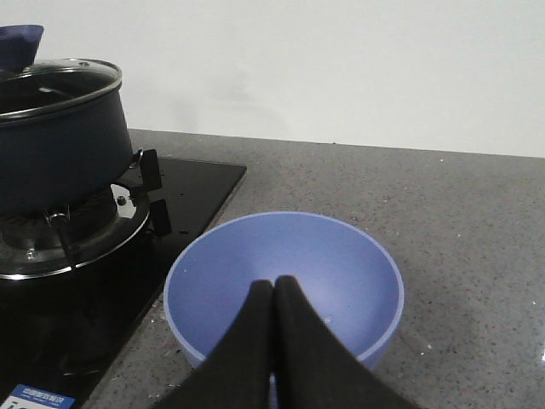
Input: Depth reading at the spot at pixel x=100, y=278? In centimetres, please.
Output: 37.3cm
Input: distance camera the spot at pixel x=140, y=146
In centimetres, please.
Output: 63.0cm
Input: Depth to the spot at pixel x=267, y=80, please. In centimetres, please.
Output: 60.3cm
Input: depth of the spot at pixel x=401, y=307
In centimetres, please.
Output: 22.6cm
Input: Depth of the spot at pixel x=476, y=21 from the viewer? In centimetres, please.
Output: 51.1cm
